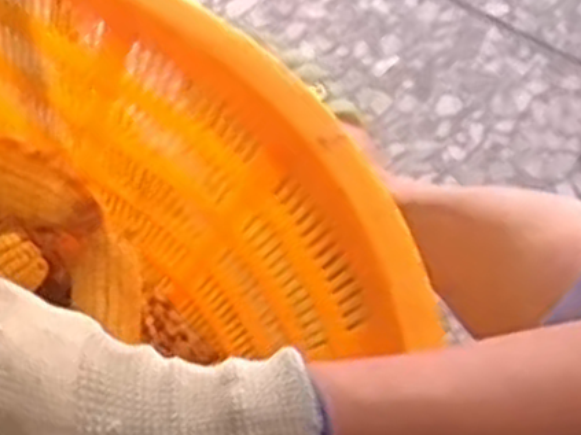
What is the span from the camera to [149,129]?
2.021 feet

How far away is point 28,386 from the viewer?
0.281 metres

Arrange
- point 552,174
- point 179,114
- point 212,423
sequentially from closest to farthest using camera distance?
point 212,423 < point 179,114 < point 552,174

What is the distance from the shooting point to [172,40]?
0.537 meters

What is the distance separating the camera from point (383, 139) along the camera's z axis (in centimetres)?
88.6

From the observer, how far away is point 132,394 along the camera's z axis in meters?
0.294

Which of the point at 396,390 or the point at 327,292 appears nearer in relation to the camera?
the point at 396,390

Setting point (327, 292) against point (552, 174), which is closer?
point (327, 292)

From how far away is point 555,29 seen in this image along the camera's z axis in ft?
3.139

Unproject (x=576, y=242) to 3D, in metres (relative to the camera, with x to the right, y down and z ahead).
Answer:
(0.121, 0.011, 0.468)

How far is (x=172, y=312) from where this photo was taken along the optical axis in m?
0.773

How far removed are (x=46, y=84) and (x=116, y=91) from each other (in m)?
0.067

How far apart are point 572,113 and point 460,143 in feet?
0.354

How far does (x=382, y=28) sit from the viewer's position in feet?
3.039

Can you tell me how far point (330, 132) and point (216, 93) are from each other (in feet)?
0.220

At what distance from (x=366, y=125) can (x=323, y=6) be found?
12.7 centimetres

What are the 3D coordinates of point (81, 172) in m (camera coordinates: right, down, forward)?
(-0.143, -0.031, 0.708)

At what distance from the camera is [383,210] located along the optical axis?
518 millimetres

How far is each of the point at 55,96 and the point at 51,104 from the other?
0.44 inches

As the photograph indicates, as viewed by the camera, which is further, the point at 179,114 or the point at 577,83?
the point at 577,83

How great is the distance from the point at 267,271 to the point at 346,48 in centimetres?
35.0

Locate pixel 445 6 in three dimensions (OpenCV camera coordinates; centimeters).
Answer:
(13.4, -18.5, 94.7)

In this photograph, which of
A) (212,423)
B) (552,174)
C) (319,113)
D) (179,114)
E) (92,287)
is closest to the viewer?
(212,423)
